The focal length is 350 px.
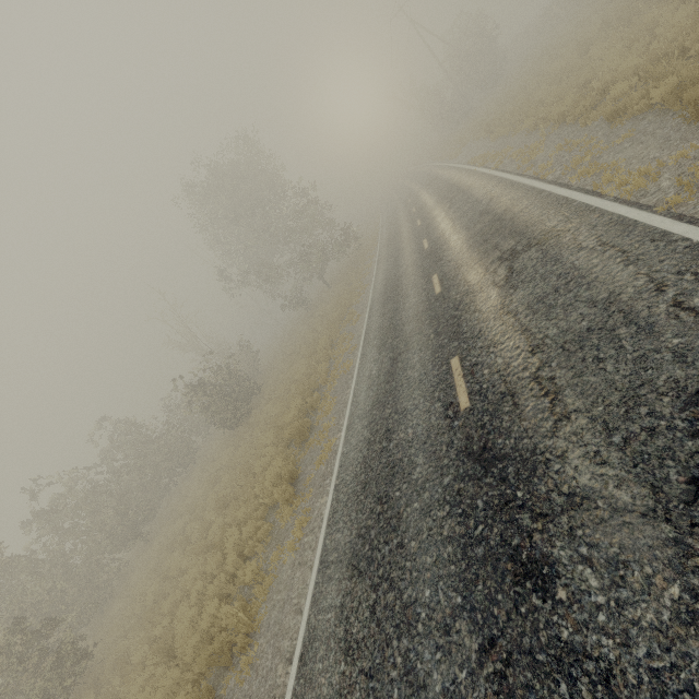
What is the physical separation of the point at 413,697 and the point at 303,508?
5.34 metres

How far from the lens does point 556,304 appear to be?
555 cm

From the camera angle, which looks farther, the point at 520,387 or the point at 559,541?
the point at 520,387

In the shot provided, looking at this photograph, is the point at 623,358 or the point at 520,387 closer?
the point at 623,358

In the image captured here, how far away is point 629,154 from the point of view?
7246mm

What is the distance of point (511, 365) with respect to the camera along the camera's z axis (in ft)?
17.7

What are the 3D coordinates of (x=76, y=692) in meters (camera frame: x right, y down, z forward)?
(-9.33, 11.76, 11.96)

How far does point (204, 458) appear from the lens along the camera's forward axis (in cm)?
2473

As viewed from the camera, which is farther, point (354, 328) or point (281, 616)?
point (354, 328)

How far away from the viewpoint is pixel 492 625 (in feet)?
10.6

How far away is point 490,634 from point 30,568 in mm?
21433

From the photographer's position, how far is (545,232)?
7.42 meters

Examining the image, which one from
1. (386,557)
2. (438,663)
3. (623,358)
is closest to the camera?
(438,663)

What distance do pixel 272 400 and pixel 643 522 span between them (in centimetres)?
1703

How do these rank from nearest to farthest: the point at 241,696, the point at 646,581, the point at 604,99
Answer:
the point at 646,581 < the point at 241,696 < the point at 604,99

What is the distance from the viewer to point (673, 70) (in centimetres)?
740

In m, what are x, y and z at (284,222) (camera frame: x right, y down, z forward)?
(-5.22, -10.22, 28.06)

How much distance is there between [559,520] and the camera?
3.36m

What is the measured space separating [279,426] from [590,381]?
11.8 meters

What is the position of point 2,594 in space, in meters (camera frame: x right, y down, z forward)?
(-14.09, 9.96, 14.20)

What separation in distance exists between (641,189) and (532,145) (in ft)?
27.2

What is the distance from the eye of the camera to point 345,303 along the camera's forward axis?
20.7 m
